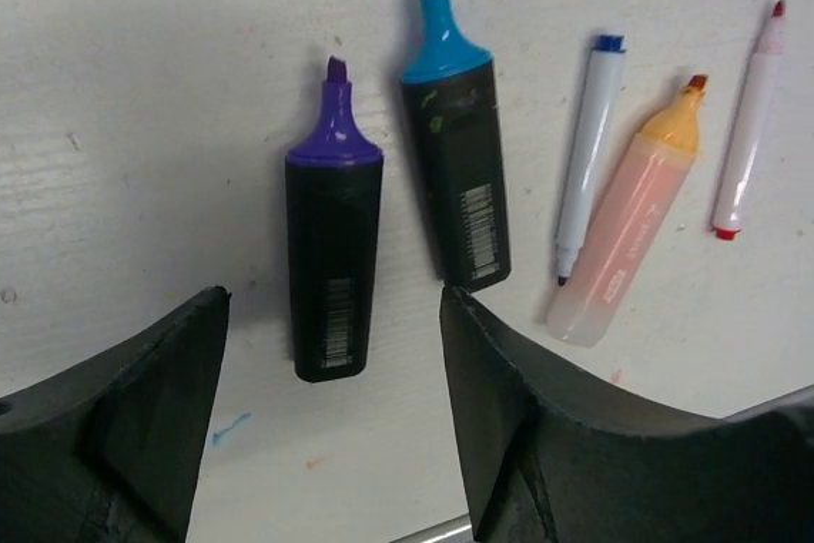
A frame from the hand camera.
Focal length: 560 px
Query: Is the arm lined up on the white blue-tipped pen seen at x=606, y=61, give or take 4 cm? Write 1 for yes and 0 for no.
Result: 0
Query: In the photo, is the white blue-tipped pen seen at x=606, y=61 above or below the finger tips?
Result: above
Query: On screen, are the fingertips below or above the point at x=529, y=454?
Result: above
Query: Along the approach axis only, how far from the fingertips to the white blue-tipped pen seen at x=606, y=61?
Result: approx. 6.5 cm
